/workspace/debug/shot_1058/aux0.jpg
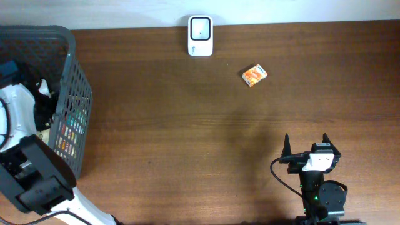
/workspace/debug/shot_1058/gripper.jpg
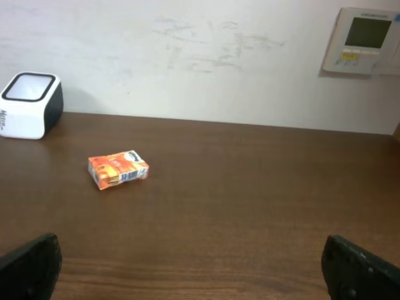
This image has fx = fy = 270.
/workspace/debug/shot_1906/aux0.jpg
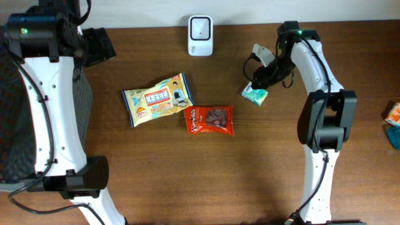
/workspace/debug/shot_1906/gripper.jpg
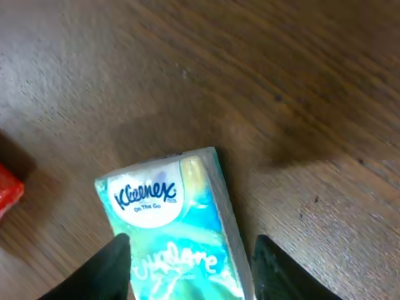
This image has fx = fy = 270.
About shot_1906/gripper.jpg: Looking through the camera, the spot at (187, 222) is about 0.11 m away.
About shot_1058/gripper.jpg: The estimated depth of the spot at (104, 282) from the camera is 0.26 m.
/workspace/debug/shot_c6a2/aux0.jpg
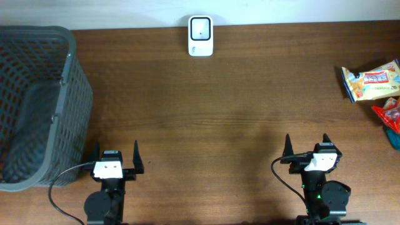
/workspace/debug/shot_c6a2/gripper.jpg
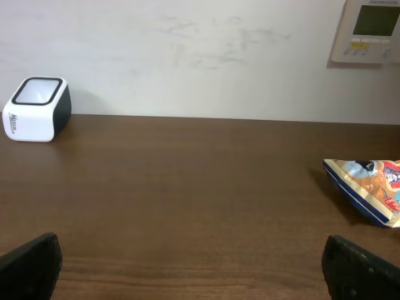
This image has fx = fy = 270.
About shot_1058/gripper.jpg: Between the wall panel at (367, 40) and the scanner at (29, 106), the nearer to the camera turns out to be the scanner.
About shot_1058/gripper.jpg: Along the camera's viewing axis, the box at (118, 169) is 0.38 m out.
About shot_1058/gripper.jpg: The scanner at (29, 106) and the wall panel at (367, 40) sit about 0.70 m from each other.
